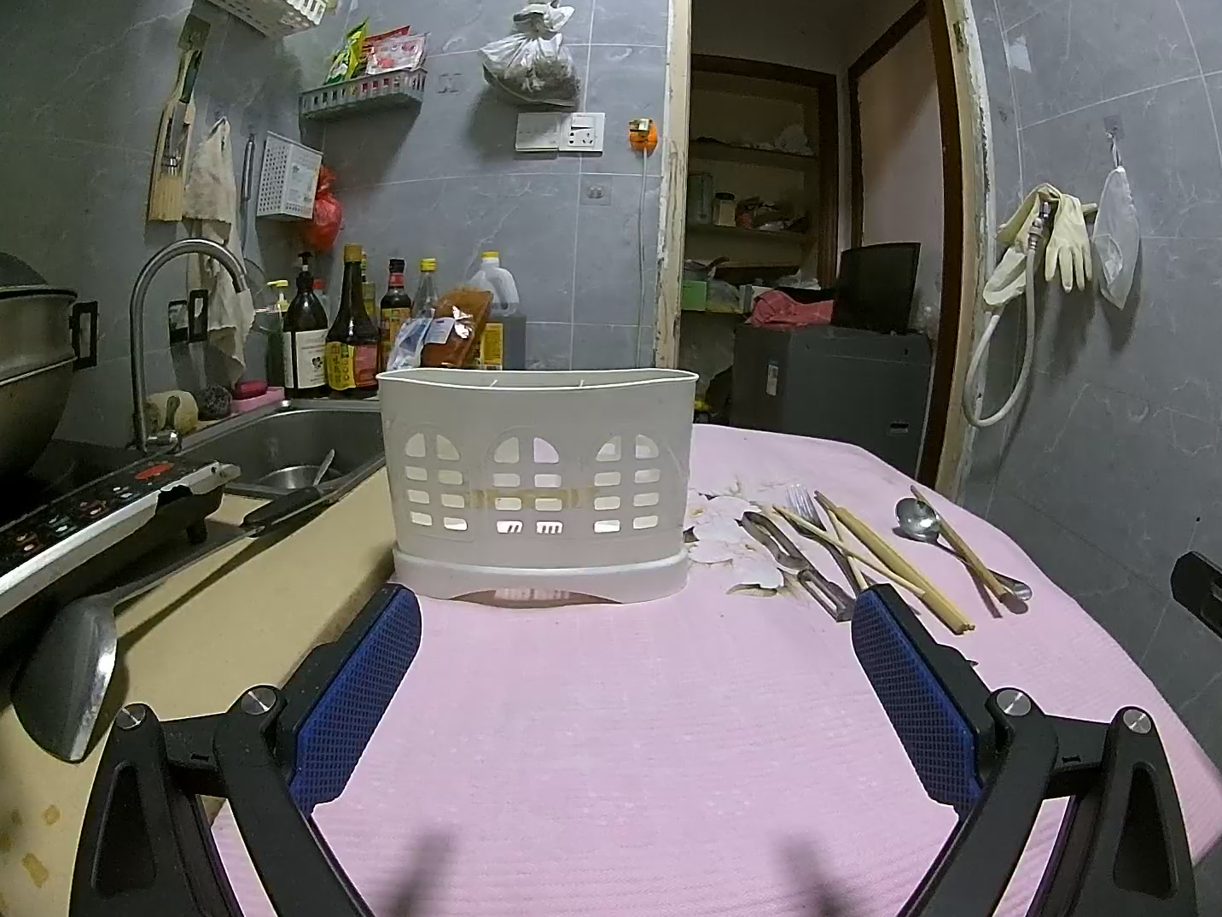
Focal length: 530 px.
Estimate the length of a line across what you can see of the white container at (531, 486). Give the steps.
True size ≈ 17.6 cm
Edges: (390, 486), (686, 486)
Apparent size = 686 − 390 = 296 px
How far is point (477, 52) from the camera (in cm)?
76.9
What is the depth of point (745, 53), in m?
1.850
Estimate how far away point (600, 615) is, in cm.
28.3
